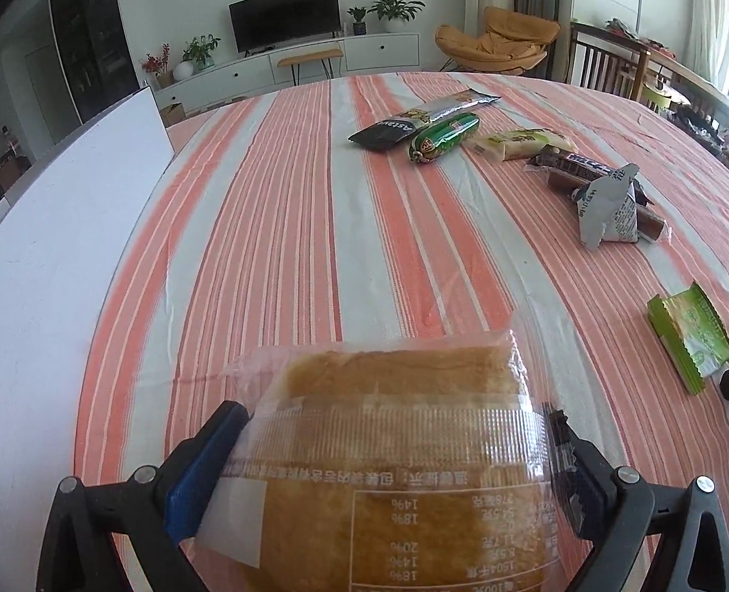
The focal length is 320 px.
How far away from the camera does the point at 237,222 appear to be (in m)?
0.21

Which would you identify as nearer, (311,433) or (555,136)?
(311,433)

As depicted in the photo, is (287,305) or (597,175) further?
(597,175)

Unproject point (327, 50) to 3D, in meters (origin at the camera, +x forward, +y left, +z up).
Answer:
(1.982, 0.316, 1.905)

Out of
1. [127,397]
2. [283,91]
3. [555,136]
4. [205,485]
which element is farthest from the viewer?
[283,91]

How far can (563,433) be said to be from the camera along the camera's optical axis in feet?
0.26

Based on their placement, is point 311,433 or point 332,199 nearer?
point 311,433

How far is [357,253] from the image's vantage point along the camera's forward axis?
173 mm

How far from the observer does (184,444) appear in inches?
3.04

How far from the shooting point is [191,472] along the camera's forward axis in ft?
0.22

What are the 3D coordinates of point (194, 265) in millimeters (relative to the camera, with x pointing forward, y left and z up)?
(185, 108, 20)

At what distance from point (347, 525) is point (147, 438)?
0.11 metres

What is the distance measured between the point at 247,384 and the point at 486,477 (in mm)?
103

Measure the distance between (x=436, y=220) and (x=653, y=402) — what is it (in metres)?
0.15

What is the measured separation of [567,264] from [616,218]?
0.05m

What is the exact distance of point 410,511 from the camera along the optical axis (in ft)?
0.20

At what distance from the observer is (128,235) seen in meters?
0.22

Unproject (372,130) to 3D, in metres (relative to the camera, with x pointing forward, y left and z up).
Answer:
(0.254, -0.005, 0.142)

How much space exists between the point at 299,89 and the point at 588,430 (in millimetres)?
542

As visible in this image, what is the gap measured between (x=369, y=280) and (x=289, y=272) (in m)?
0.04

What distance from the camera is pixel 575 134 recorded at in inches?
10.61

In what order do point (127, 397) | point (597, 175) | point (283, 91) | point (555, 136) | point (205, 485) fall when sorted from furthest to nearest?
1. point (283, 91)
2. point (555, 136)
3. point (597, 175)
4. point (127, 397)
5. point (205, 485)

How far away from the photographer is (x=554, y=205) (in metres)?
0.19
